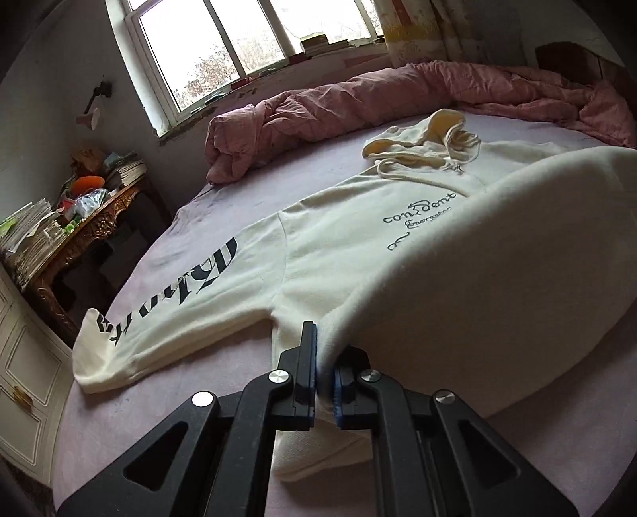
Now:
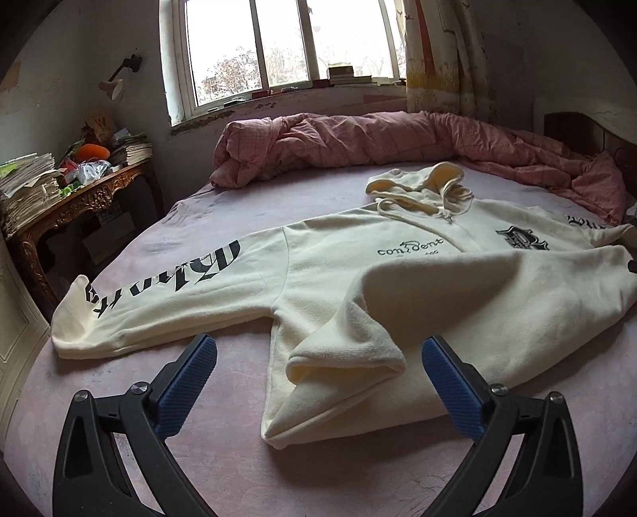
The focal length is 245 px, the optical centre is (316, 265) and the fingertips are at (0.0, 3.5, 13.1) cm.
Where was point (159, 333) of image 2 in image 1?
[166, 353]
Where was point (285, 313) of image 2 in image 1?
[282, 313]
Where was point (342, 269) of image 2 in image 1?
[345, 247]
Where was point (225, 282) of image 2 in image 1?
[224, 286]
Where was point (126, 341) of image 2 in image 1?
[138, 366]
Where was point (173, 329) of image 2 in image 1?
[178, 346]
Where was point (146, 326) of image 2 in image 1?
[153, 348]
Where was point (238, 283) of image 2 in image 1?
[236, 285]
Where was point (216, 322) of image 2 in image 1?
[218, 332]
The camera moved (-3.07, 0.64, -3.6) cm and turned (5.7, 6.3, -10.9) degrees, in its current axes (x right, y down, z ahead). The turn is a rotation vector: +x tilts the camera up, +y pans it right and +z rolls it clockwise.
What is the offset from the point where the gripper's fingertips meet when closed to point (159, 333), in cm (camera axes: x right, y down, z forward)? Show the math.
Match in image 1: (166, 353)
Lens distortion: too large to triangulate
Depth by eye ≈ 22.9 cm
Right of the camera ≈ -18.0 cm
Down from the camera ≈ 7.7 cm
From the fingertips = (right, down, depth) - fingertips = (-18.0, 7.7, 22.9) - (0.0, 3.5, 13.1) = (-18.0, 4.2, 9.8) cm
Between the fingers? no
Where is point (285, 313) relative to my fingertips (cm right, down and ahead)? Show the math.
Match in image 1: (282, 313)
Lens distortion: small
Corrected for the turn = (282, 313) rotated by (-5.7, -6.3, 10.9) degrees = (242, 330)
Parallax in x = 242 - 285 = -43 px
Pixels from centre = 242 - 316 = -74 px
Depth = (focal length · move right - pixels from centre · move ahead) / parallax = (245 · (-3.07) - (-74) · (-3.6)) / (-43) = (-752.15 - 266.4) / (-43) = -1018.55 / (-43) = 23.7 cm
Right of the camera = (x - centre x) · depth / focal length = (285 - 316) · 23.7 / 245 = -3.0 cm
Down from the camera = (y - centre y) · depth / focal length = (313 - 265) · 23.7 / 245 = 4.6 cm
From the fingertips = (right, down, depth) - fingertips = (-3.0, 4.6, 23.7) - (0.0, 3.5, 13.1) = (-3.0, 1.1, 10.6) cm
Between the fingers? no
